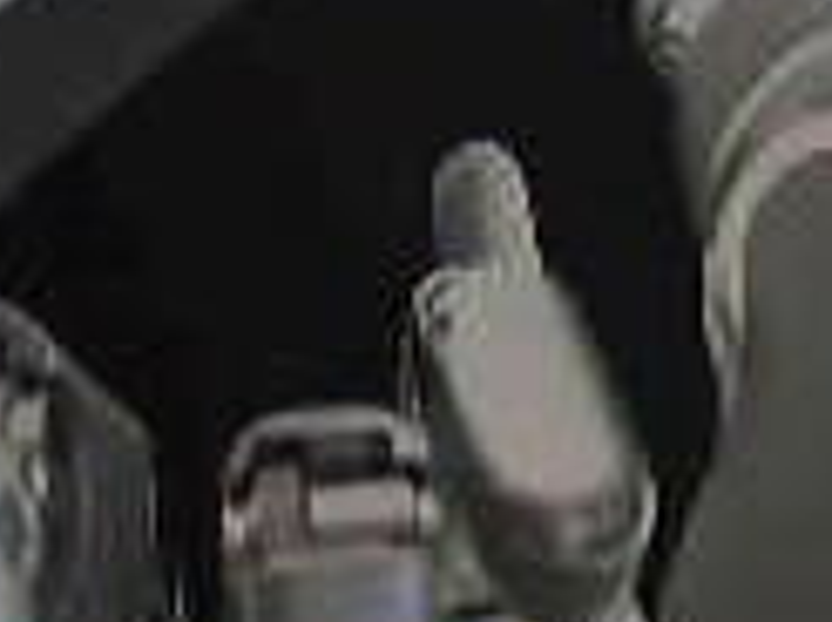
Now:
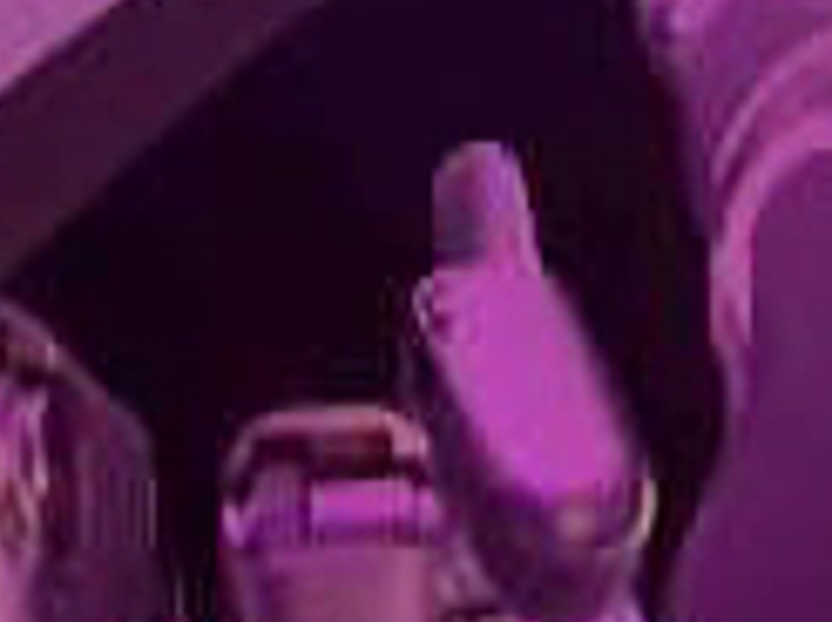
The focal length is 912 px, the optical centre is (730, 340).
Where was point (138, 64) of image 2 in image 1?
[61, 53]
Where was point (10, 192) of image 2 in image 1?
out of view
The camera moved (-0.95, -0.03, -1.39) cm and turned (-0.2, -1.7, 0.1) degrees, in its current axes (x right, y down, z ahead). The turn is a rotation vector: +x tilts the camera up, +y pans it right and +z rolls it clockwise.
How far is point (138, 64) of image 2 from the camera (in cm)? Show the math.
In image 1: (61, 53)
Lens distortion: too large to triangulate
Depth by eye ≈ 24.8 cm
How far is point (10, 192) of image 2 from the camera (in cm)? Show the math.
In image 1: out of view, so can't triangulate
Depth by eye ≈ 22.0 cm
